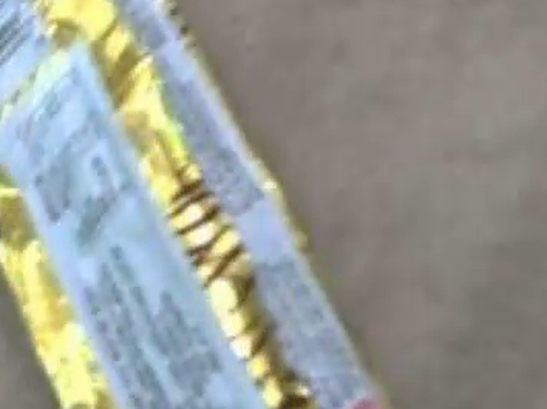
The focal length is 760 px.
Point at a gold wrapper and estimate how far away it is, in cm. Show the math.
Position in the image: (200, 318)
Edges: (35, 352), (290, 210)
Size in pixels = √((290 - 35)² + (352 - 210)²) = 292 px
Physical size ≈ 7.4 cm
Depth = focal length × physical size / size in pixels = 760 × 7.4 / 292 = 19.3 cm
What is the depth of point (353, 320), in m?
0.208
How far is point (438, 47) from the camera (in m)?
0.223
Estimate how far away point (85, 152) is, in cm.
20.4
